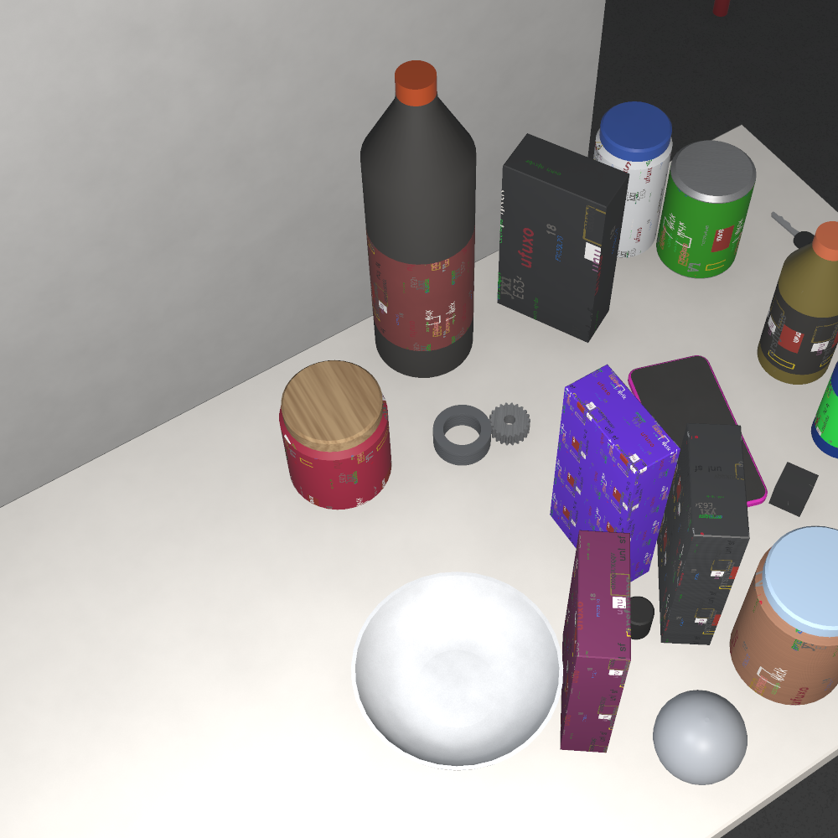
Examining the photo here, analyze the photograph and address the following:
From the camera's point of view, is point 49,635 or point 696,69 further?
point 696,69

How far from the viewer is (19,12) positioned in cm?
109.3

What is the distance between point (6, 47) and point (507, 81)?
1.925 ft

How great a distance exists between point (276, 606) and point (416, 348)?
25.0 cm

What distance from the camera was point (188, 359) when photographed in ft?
5.056

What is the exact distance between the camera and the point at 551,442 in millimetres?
1164

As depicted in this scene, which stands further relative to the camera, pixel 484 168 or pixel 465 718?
pixel 484 168

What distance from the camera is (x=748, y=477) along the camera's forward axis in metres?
1.131

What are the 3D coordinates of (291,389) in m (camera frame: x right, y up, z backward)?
(-0.100, 0.023, -1.075)

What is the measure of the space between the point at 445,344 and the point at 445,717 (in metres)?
0.321

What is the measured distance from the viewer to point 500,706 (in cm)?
103.1

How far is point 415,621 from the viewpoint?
1057 mm

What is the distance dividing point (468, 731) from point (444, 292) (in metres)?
0.348

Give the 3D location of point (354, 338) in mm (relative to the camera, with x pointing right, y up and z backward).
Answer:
(-58, 73, -1230)

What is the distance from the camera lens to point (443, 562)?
3.619 feet

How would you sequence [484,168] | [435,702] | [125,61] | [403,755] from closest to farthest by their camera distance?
[403,755] < [435,702] < [125,61] < [484,168]

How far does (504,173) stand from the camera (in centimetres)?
110.4
